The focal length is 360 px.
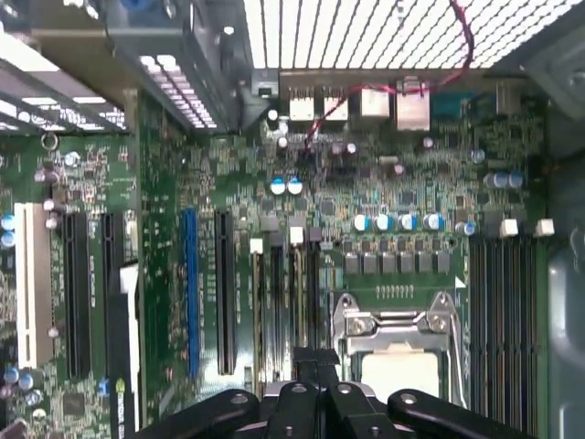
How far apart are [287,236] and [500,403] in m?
0.157

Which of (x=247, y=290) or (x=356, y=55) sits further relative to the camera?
(x=247, y=290)

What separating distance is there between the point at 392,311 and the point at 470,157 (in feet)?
0.325

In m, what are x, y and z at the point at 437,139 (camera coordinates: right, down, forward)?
(0.084, -0.049, 0.207)

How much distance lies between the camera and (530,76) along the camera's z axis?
175 millimetres

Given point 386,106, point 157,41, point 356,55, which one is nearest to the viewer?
point 157,41

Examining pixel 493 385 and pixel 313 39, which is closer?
pixel 313 39

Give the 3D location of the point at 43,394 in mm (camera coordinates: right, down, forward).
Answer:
(-139, 95, 201)

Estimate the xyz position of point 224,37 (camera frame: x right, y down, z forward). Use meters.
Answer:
(-0.025, -0.070, 0.133)

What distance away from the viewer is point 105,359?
7.88 inches

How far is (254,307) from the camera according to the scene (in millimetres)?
200

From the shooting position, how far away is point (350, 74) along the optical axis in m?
0.171

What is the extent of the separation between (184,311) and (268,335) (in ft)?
0.160

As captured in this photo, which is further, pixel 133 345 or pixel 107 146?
pixel 107 146

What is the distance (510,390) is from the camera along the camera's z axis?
0.207 meters

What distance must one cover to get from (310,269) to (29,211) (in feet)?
0.494

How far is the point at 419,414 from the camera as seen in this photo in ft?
0.308

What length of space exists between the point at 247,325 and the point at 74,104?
0.137 m

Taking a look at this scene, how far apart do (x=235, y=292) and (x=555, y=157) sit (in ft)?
0.639

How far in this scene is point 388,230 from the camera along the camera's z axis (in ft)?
0.676

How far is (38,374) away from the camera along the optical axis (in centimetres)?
19.9

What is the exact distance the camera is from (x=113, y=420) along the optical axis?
134mm

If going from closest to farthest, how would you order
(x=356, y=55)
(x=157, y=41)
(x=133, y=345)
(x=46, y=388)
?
(x=157, y=41), (x=133, y=345), (x=356, y=55), (x=46, y=388)
